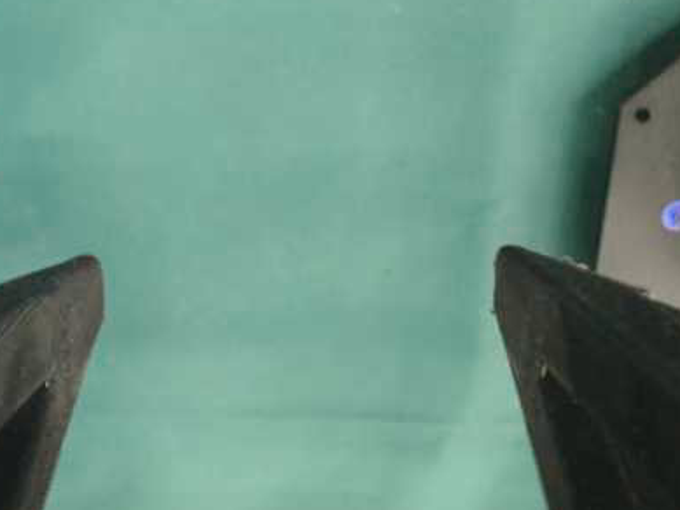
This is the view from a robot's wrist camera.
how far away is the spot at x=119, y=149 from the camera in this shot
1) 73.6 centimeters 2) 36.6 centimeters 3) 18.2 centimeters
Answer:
2
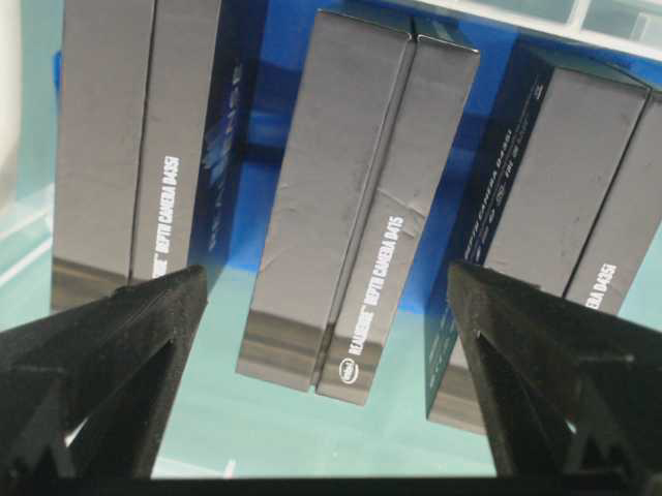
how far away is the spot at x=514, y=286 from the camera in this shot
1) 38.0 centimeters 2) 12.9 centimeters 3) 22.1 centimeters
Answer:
2
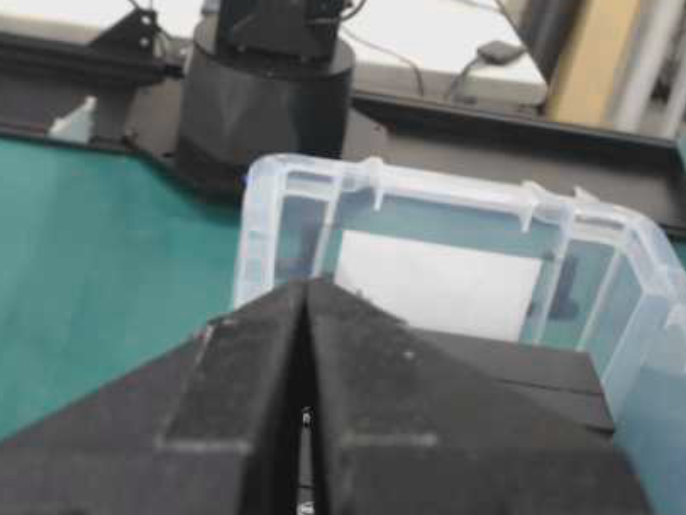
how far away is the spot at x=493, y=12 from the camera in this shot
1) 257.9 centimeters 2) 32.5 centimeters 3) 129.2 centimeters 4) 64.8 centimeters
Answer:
3
